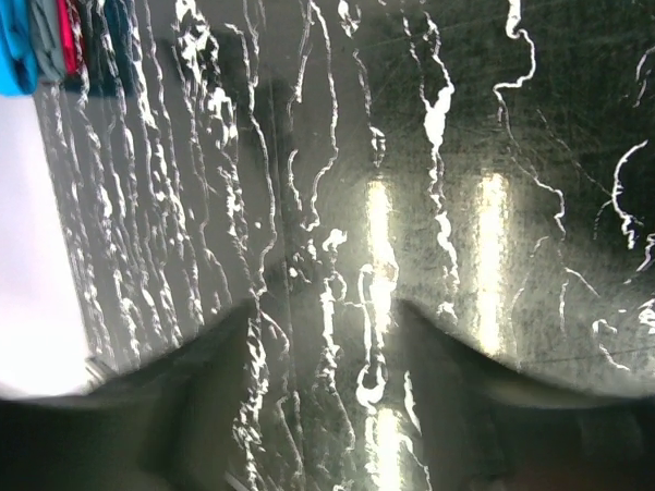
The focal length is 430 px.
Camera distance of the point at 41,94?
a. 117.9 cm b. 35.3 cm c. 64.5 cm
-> c
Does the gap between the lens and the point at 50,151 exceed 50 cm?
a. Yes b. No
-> a
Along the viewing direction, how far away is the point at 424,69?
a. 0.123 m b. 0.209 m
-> b
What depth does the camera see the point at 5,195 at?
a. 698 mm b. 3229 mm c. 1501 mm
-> a
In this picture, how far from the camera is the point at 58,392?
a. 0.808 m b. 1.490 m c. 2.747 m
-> a
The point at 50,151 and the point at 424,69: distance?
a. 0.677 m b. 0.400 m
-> a
